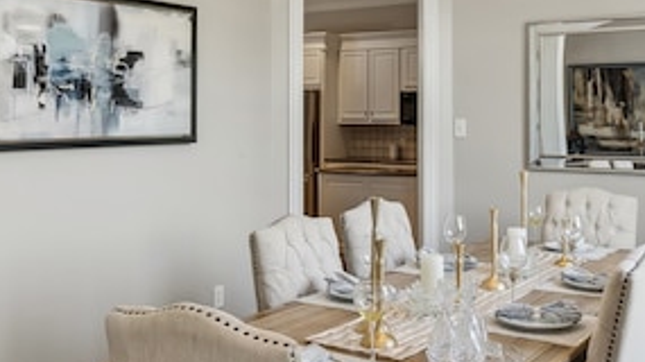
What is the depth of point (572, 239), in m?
3.266
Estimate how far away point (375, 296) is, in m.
2.146
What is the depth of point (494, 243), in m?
2.838
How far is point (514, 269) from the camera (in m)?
2.977
